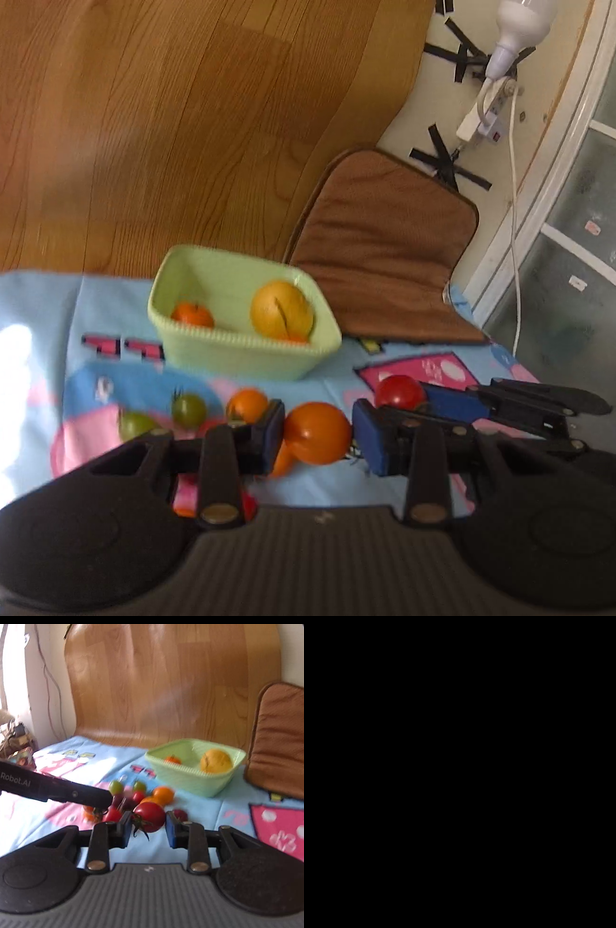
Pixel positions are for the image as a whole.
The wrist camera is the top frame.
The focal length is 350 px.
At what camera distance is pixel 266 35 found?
0.304m

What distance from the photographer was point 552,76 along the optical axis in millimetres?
495

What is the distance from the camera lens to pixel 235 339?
26.6 centimetres

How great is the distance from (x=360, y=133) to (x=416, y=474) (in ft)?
1.514

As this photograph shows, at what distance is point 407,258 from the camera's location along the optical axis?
0.609 metres

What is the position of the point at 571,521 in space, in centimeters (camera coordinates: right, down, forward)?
(5.0, 4.0, 4.3)

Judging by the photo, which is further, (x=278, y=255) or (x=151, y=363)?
(x=278, y=255)

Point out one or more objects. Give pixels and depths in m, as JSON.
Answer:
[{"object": "yellow-orange fruit", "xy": [282, 308], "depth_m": 0.330}, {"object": "orange tomato", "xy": [319, 432], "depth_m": 0.136}, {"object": "brown cushion", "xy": [386, 246], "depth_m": 0.569}, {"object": "green basket", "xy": [239, 348], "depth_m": 0.274}, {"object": "small orange fruit", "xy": [192, 315], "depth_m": 0.302}]

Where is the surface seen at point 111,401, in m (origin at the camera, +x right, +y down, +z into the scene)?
(-0.148, 0.067, 0.228)

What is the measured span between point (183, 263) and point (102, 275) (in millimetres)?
103

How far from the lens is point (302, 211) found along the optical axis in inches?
19.10

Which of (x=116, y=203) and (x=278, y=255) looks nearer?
(x=116, y=203)

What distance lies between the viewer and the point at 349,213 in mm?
502

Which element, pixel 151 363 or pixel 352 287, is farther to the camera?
pixel 352 287

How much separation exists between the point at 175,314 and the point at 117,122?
0.751ft

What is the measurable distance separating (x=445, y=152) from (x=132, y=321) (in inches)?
20.59

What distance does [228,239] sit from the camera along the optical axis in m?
0.471

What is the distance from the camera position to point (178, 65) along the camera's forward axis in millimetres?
294
